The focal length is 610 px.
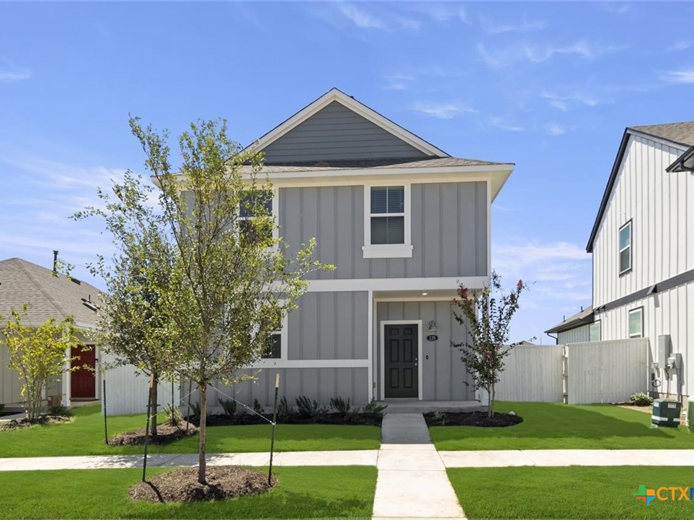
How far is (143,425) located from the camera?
13.5m

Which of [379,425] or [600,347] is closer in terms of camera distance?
[379,425]

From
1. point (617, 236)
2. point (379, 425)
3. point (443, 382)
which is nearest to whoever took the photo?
point (379, 425)

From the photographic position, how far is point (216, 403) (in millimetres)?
14885

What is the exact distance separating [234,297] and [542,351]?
40.3ft

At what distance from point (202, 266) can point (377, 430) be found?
6.02 m

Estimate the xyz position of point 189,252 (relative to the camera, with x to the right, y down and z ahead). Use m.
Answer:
(-2.05, -0.10, 7.97)

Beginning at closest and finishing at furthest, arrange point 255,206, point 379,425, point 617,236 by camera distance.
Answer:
point 255,206, point 379,425, point 617,236

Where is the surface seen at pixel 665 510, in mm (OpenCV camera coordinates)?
(3496, 2757, 6749)

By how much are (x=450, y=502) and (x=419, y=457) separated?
8.18ft

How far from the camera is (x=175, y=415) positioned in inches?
501

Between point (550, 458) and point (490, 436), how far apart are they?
1.87 meters

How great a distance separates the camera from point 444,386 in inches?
609

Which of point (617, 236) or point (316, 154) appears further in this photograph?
point (617, 236)

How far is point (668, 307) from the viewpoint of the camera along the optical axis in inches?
620

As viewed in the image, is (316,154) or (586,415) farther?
(316,154)

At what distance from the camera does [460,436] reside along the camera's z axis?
37.1 feet

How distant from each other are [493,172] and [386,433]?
6460 mm

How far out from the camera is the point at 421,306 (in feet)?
52.3

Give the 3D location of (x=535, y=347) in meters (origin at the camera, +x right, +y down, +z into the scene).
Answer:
(5.45, 2.53, 17.76)

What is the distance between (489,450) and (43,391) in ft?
47.2

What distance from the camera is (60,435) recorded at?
12.5m

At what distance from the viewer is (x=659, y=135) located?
17292mm
